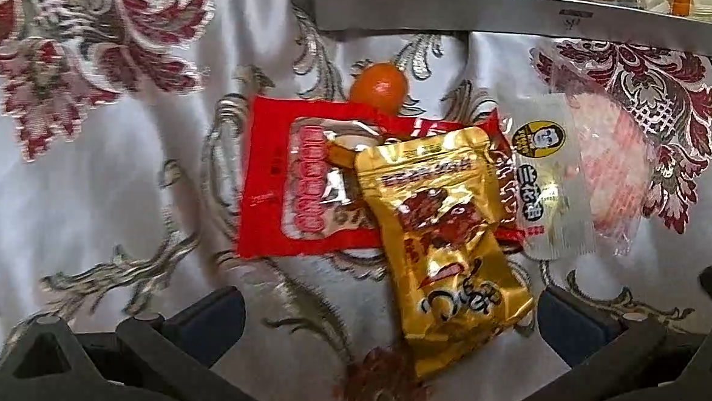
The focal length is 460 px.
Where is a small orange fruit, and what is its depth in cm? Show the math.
Pixel: (379, 85)
Opposite edges: (357, 77), (407, 95)
Apparent span = √((407 - 357)² + (95 - 77)²) = 53 px
True span ≈ 3.0 cm
Depth = focal length × true span / apparent span = 460 × 3.0 / 53 = 26.0 cm
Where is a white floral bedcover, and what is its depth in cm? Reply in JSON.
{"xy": [82, 126], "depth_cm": 17.2}
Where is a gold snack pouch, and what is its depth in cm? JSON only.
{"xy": [440, 233], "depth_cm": 19.9}
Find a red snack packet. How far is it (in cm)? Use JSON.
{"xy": [289, 188], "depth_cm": 21.0}
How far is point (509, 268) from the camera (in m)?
0.198
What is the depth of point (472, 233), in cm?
20.0
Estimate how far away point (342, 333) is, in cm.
18.7
